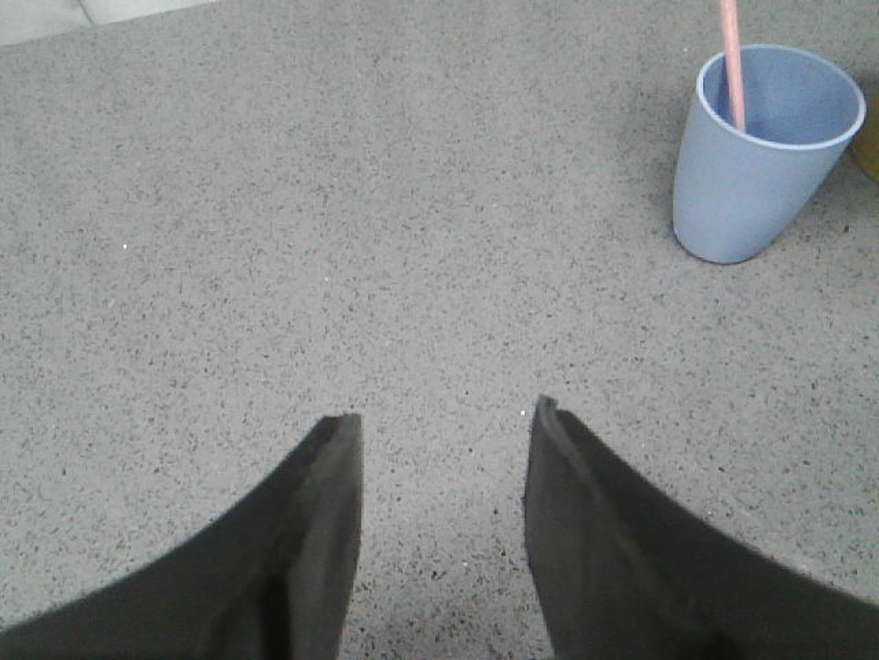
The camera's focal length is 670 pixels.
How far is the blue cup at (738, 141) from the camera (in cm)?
33.9
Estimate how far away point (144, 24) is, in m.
0.575
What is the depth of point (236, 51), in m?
0.547
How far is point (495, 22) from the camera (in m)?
0.555
